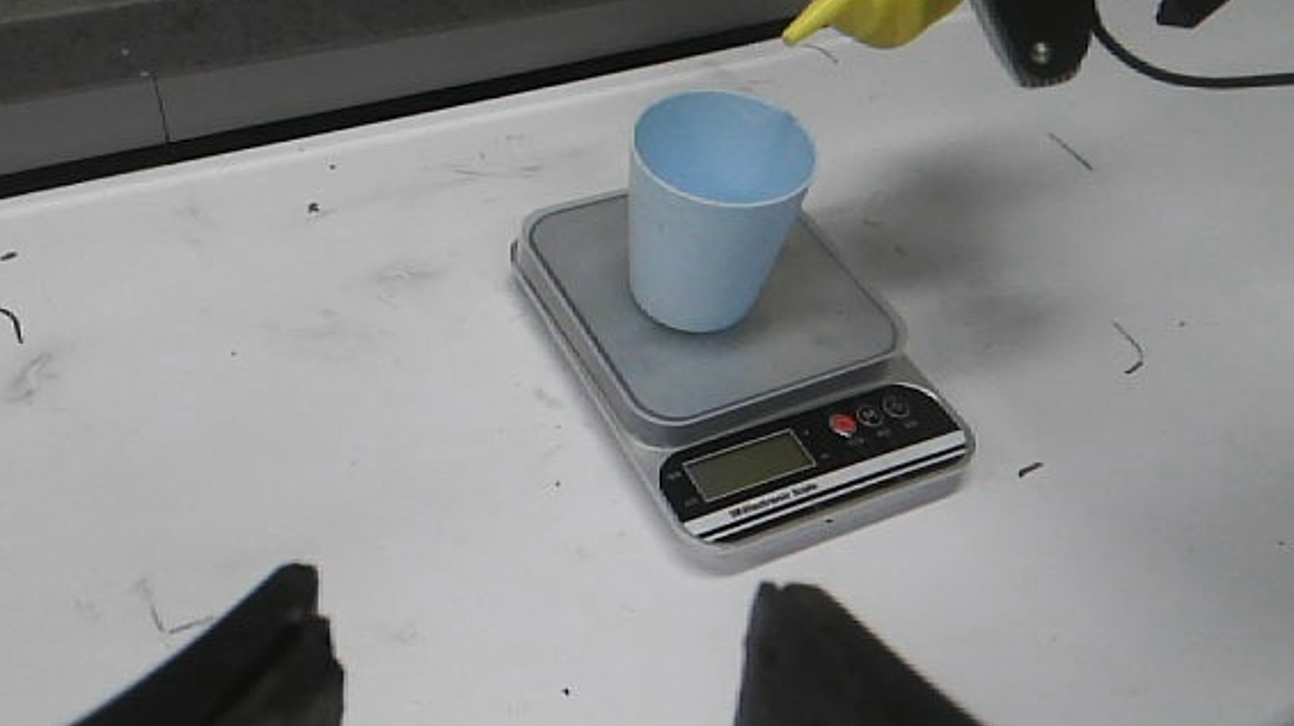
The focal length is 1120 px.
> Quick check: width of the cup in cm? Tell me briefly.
The cup measures 6.6 cm across.
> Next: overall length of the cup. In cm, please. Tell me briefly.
The maximum extent of the cup is roughly 10.0 cm.
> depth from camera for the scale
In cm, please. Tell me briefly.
Seen from the camera, the scale lies at a depth of 48.2 cm.
